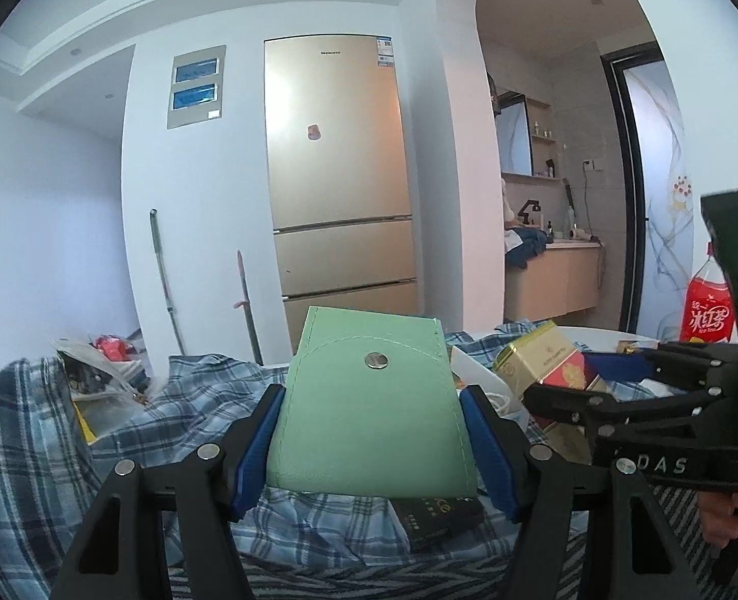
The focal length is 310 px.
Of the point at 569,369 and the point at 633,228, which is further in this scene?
the point at 633,228

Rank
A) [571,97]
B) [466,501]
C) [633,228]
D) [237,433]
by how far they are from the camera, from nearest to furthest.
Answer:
1. [237,433]
2. [466,501]
3. [633,228]
4. [571,97]

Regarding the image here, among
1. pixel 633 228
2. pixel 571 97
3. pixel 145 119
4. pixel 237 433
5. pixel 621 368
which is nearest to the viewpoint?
pixel 237 433

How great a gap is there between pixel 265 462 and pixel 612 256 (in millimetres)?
2227

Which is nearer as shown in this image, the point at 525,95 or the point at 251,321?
the point at 251,321

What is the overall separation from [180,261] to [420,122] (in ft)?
4.895

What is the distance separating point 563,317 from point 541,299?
0.626 meters

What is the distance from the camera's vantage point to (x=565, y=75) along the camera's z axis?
1519 millimetres

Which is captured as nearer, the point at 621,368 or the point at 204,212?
the point at 621,368

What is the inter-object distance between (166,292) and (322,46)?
56.30 inches

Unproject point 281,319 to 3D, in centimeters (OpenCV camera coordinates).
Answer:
(-47.7, 10.3, 165.1)

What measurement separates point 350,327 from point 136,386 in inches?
19.39

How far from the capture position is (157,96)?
1.187 meters

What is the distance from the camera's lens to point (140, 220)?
1.344 m

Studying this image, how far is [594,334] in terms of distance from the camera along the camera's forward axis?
50.8cm

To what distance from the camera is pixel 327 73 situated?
963mm

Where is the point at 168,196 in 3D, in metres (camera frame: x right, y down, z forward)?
(-1.076, -0.562, 1.362)

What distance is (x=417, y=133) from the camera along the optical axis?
154.6 cm

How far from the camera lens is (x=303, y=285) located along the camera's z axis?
113.4cm

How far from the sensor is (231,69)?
1.264 metres

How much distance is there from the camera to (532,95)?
1651 millimetres

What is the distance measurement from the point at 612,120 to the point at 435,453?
91.04 inches

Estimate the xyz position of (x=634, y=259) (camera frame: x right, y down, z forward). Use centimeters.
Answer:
(168.6, -27.3, 144.4)
